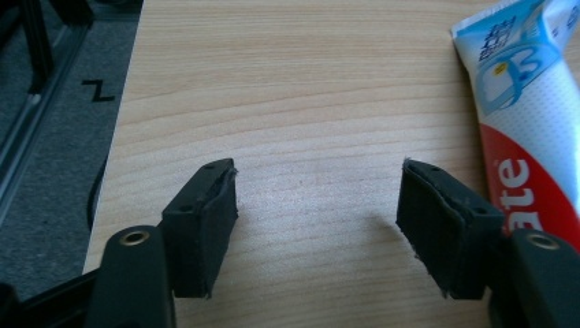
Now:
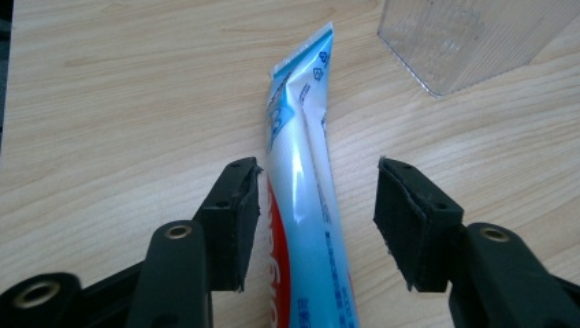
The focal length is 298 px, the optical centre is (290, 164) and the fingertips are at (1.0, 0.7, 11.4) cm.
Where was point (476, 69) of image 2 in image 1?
out of view
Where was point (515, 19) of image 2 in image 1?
out of view
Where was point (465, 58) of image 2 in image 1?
out of view
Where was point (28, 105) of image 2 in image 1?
[164, 15]
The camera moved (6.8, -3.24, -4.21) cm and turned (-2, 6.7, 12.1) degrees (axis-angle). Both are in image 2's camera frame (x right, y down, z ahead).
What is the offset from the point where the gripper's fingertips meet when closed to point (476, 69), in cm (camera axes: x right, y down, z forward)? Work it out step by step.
In image 1: out of view, so can't triangulate
Estimated depth ≈ 19.8 cm
Right of the camera ≈ 12.5 cm
Down from the camera ≈ -6.4 cm
Offset = (right, down, depth) − fingertips = (12.5, -6.4, 19.8) − (1.0, 0.7, 11.4) = (11.5, -7.1, 8.4) cm
If I closed now, would that point be between the fingertips? no
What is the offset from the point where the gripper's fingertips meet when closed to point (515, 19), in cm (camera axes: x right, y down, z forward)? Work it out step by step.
In image 1: out of view, so can't triangulate
Estimated depth ≈ 16.4 cm
Right of the camera ≈ 12.5 cm
Down from the camera ≈ -8.1 cm
Offset = (right, down, depth) − fingertips = (12.5, -8.1, 16.4) − (1.0, 0.7, 11.4) = (11.5, -8.8, 5.0) cm
If I closed now, would that point be between the fingertips? no
